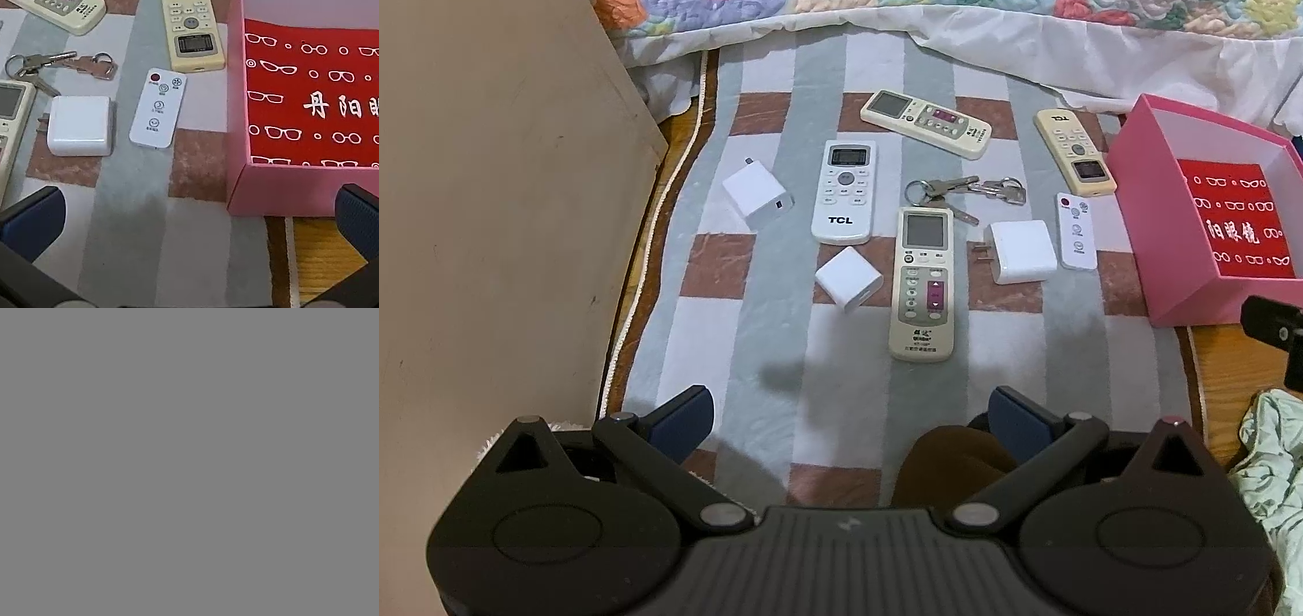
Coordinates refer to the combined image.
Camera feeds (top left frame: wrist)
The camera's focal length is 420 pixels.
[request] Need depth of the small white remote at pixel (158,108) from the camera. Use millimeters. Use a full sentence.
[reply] From where the picture was taken, the small white remote at pixel (158,108) is about 402 mm away.
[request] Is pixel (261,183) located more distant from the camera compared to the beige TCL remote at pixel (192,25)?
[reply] No
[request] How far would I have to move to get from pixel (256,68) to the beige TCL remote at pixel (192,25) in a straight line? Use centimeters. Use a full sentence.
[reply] The direct distance between pixel (256,68) and the beige TCL remote at pixel (192,25) works out to 9.2 cm.
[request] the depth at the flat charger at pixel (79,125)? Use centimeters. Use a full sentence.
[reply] Relative to the camera, the flat charger at pixel (79,125) sits at a depth of 36.6 cm.
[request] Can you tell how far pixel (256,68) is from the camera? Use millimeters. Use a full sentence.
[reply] The distance between the lens and pixel (256,68) is 392 mm.
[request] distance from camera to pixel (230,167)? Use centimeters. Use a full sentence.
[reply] Pixel (230,167) has a depth from the camera of 35.3 cm.
